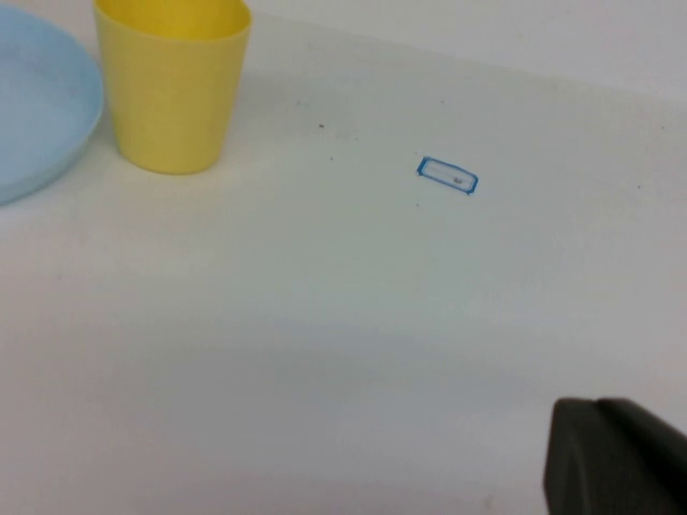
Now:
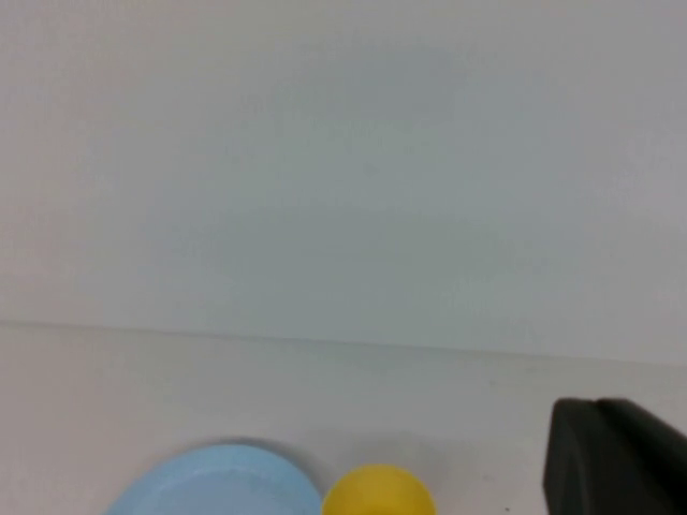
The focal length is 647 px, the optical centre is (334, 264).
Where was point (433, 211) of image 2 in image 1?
out of view
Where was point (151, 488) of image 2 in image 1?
out of view
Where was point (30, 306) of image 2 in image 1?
out of view
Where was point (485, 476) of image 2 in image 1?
[289, 75]
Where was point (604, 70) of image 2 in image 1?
out of view
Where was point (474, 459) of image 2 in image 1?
[277, 61]
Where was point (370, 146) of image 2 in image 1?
out of view
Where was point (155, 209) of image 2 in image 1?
out of view
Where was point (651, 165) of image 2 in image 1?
out of view
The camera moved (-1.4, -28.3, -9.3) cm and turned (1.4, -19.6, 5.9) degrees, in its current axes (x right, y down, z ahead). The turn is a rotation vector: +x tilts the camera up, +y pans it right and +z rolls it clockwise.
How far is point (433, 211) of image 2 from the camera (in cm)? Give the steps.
Match in image 1: out of view, so can't triangulate
Estimated depth ≈ 51.5 cm
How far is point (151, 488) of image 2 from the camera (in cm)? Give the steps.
Match in image 1: out of view, so can't triangulate
Estimated depth ≈ 52.2 cm
